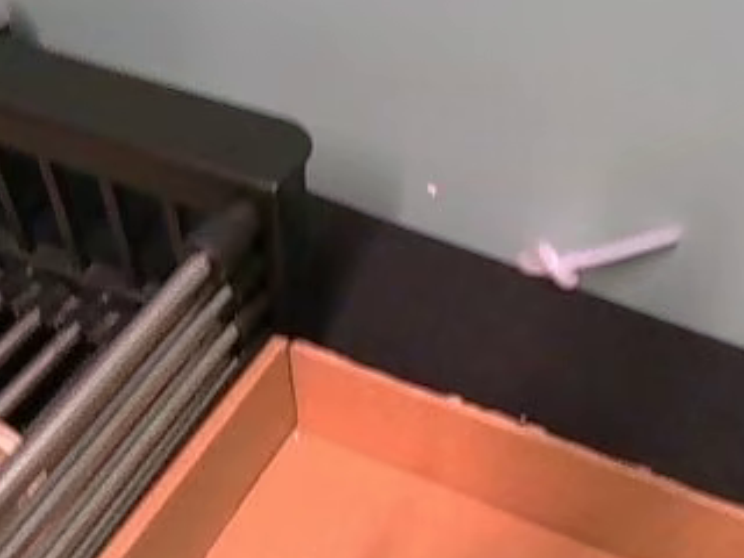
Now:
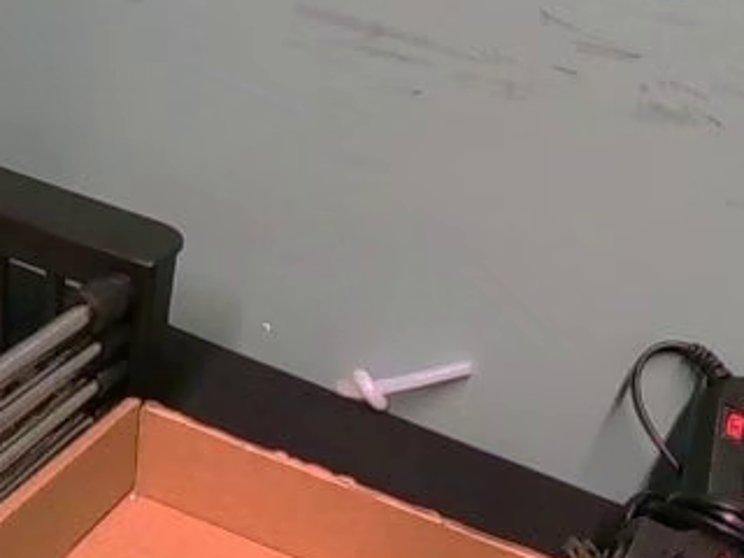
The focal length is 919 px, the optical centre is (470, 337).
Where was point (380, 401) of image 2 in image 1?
[569, 278]
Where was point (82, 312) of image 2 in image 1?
[203, 262]
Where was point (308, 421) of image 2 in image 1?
[486, 312]
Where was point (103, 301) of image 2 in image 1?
[224, 245]
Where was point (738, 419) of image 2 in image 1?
out of view
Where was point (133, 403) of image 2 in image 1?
[279, 344]
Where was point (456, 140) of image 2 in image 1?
out of view
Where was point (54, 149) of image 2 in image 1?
[166, 3]
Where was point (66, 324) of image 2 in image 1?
[188, 277]
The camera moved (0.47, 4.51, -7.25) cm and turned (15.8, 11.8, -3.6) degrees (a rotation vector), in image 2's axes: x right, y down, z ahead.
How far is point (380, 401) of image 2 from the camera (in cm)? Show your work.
Same point in image 1: (569, 278)
Lens distortion: small
Without the rotation = (569, 278) rotated by (-15.8, -11.8, 3.6) degrees = (373, 536)
Shift in y = 536 − 401 = 135 px
Pixels from centre = 536 − 337 = 199 px
Depth = (focal length × move down − pixels from centre × move ahead) / shift = (919 × 4.51 − 199 × (-7.25)) / 135 = (4144.69 − (-1442.75)) / 135 = 5587.44 / 135 = 41.4 cm
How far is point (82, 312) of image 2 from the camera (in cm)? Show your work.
Same point in image 1: (203, 262)
Lens distortion: small
Without the rotation = (203, 262) rotated by (-15.8, -11.8, 3.6) degrees = (-28, 498)
Shift in y = 498 − 312 = 186 px
Pixels from centre = 498 − 337 = 161 px
Depth = (focal length × move down − pixels from centre × move ahead) / shift = (919 × 4.51 − 161 × (-7.25)) / 186 = (4144.69 − (-1167.25)) / 186 = 5311.94 / 186 = 28.6 cm
